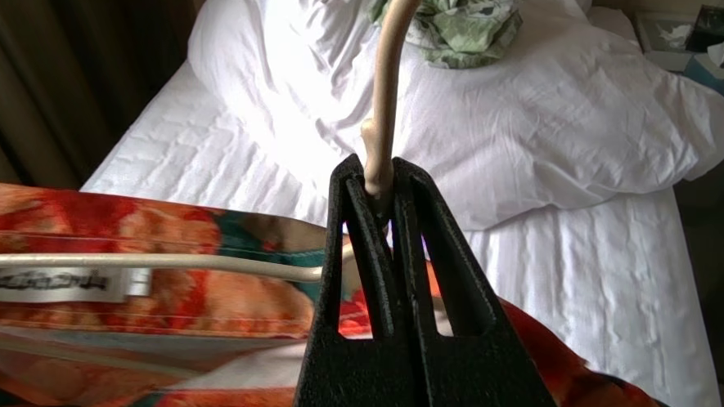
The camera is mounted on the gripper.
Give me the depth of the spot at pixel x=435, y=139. About 90.2 cm.
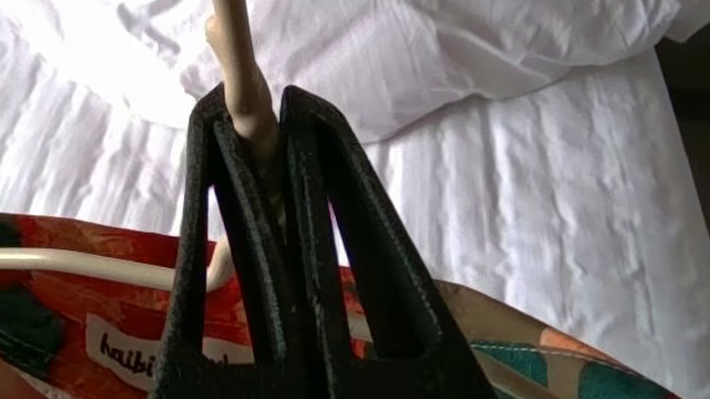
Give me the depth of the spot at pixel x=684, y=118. About 182.3 cm.
